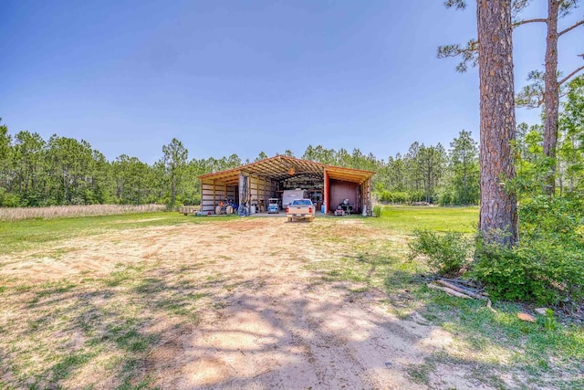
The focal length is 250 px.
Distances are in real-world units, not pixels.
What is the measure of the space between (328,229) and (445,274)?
21.1 ft

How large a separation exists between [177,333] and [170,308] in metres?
0.72

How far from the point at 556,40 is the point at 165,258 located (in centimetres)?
1022

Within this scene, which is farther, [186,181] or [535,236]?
[186,181]

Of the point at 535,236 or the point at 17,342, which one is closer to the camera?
the point at 17,342

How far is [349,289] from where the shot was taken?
3.63 m

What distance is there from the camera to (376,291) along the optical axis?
3.52 meters

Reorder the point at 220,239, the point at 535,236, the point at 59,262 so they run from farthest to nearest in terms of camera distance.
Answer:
the point at 220,239, the point at 59,262, the point at 535,236

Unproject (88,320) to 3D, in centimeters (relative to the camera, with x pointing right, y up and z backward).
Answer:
(-229, -140, -276)

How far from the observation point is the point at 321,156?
42.7 meters

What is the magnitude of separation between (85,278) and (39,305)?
114cm

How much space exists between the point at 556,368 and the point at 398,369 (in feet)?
3.89

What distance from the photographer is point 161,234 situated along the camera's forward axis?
9414 mm

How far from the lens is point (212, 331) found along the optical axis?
2457 millimetres

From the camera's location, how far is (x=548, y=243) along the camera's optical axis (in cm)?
298

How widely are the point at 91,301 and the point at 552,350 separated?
5.02 meters

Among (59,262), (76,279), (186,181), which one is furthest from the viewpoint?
(186,181)

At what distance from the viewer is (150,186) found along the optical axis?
132ft

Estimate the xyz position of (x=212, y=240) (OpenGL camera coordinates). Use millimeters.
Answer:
(-2558, -1462, -7883)

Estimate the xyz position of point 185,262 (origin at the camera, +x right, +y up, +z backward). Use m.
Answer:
(-2.27, -1.44, -5.25)

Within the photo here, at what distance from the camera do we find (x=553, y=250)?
282 cm

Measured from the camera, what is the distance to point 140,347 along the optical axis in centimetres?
219

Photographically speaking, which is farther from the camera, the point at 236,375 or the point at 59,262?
the point at 59,262
